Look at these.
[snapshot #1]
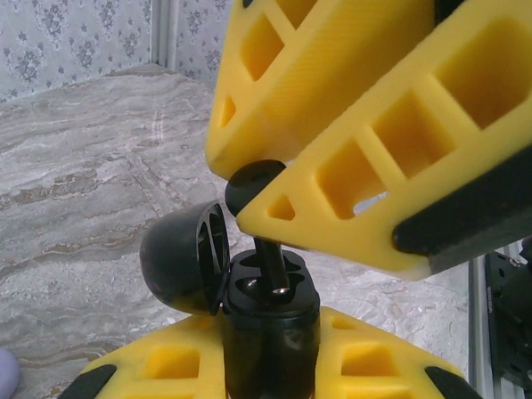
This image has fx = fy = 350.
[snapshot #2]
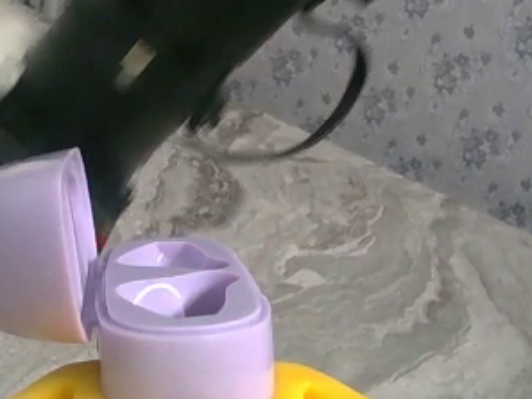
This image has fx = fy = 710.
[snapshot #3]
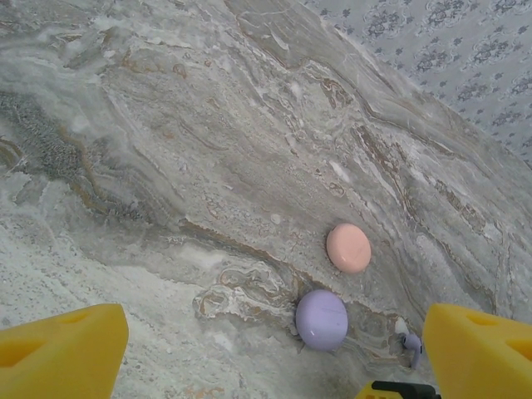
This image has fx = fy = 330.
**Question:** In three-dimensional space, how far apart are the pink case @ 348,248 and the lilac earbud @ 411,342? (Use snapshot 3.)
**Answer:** 121 mm

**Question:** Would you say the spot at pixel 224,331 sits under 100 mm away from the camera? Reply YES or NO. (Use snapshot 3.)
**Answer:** NO

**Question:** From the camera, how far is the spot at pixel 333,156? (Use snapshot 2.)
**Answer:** 748 mm

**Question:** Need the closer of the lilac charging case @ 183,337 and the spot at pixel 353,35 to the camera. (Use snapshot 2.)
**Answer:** the lilac charging case @ 183,337

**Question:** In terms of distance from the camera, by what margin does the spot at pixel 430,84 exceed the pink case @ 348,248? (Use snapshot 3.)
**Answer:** 278 mm

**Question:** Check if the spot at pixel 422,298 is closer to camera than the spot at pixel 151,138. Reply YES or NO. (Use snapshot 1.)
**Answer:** YES

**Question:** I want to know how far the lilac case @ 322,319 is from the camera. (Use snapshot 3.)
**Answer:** 269 mm

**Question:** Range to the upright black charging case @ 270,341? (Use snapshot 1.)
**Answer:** 64 mm

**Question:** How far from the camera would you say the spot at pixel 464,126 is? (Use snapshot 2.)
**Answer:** 778 mm

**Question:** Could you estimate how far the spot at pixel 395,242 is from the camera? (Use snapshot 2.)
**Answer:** 649 mm

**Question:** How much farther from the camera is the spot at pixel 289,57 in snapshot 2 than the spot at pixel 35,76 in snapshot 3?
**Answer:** 585 mm

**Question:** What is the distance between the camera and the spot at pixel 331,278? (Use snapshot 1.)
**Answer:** 397 mm

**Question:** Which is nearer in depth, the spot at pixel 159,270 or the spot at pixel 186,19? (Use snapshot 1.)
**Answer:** the spot at pixel 159,270

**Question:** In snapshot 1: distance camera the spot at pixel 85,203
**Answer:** 401 mm

